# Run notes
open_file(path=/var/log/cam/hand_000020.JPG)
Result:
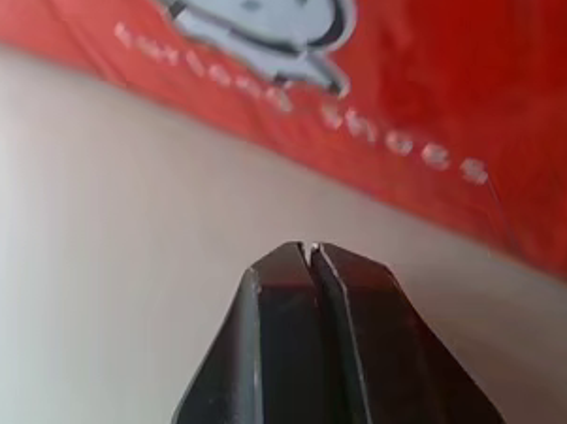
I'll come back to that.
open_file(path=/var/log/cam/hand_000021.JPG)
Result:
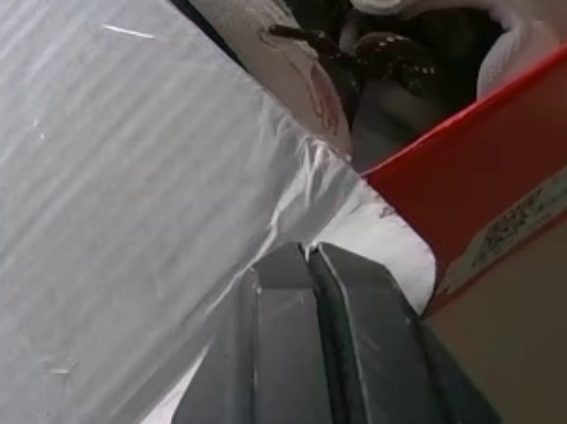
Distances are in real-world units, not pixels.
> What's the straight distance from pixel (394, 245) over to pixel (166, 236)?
0.036 metres
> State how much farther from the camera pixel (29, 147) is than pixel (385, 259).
0.025 metres
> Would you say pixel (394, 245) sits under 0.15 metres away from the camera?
yes
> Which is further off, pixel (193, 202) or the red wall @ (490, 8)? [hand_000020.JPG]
pixel (193, 202)
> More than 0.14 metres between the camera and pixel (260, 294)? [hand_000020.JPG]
no
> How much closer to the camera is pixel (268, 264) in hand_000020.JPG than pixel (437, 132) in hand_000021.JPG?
0.035 metres
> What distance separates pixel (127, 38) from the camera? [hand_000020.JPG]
0.118 metres
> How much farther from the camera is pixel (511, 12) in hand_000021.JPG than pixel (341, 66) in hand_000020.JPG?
0.052 metres
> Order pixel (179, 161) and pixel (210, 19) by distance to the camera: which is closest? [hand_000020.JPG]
pixel (210, 19)
